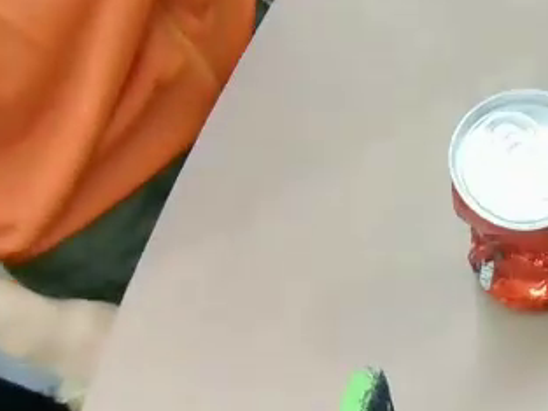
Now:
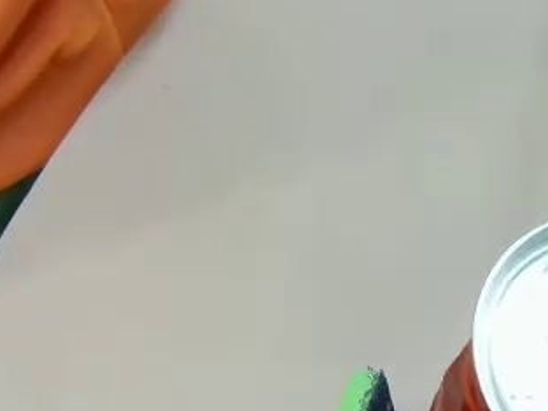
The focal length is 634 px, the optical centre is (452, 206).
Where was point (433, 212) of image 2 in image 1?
hidden
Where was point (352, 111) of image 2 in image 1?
[422, 60]
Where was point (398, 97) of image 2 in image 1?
[453, 45]
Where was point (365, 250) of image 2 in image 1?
[436, 152]
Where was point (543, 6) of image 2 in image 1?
out of view
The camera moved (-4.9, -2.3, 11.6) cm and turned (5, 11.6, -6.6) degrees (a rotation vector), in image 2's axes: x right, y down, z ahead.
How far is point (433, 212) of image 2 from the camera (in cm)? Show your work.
In image 1: hidden, so can't triangulate
Estimated depth ≈ 27.0 cm
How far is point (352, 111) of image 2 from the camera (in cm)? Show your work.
In image 1: (422, 60)
Lens distortion: small
Corrected for the turn = (422, 60) rotated by (-5, -11.6, 6.6) degrees = (306, 104)
Shift in x = 306 − 352 = -46 px
Pixels from centre = 306 − 452 = -146 px
Depth = (focal length × move right − pixels from centre × move ahead) / shift = (634 × (-4.9) − (-146) × 11.6) / (-46) = (-3106.6 − (-1693.6)) / (-46) = -1413 / (-46) = 30.7 cm
